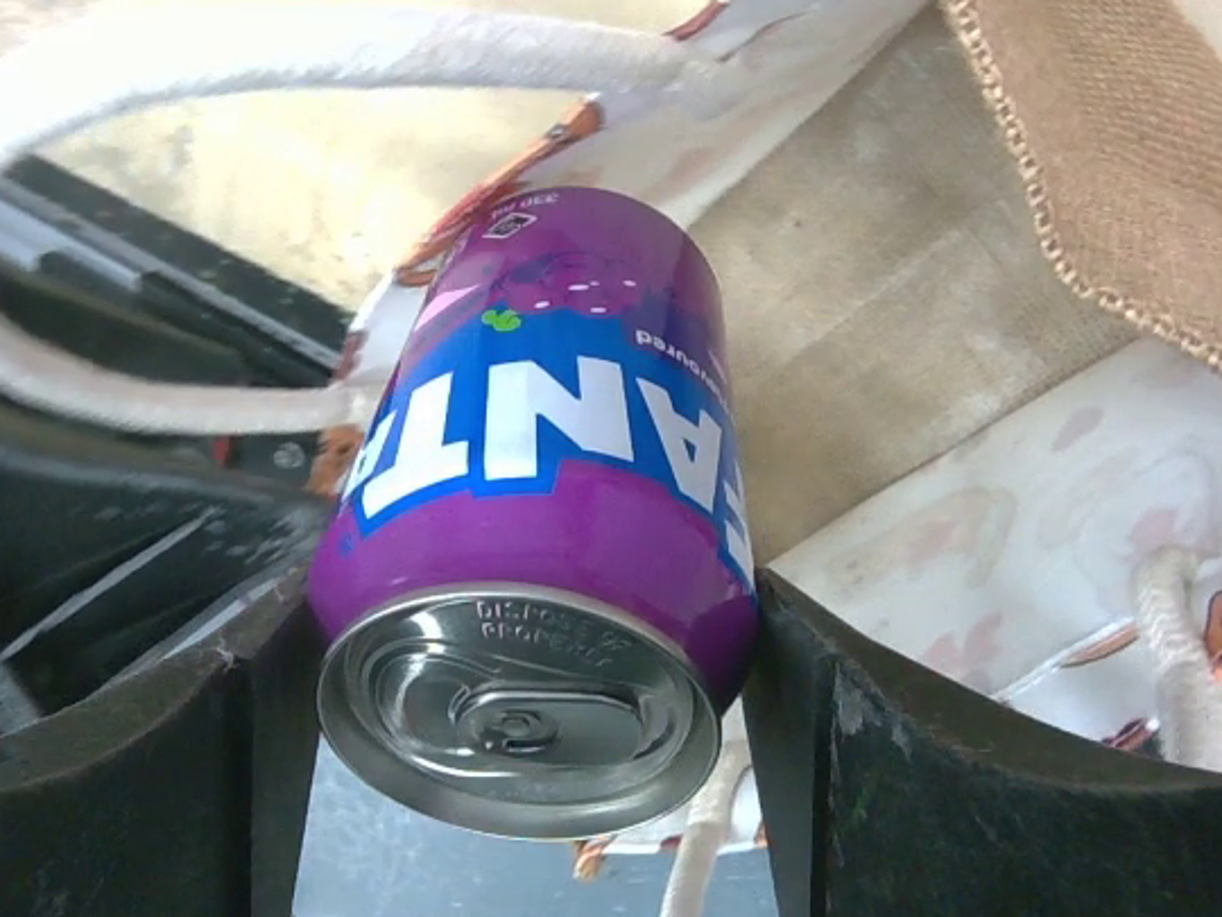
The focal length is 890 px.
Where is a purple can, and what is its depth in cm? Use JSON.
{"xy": [535, 603], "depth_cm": 10.1}
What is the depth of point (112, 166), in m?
0.433
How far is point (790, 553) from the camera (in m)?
0.336
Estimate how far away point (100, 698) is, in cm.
8.9
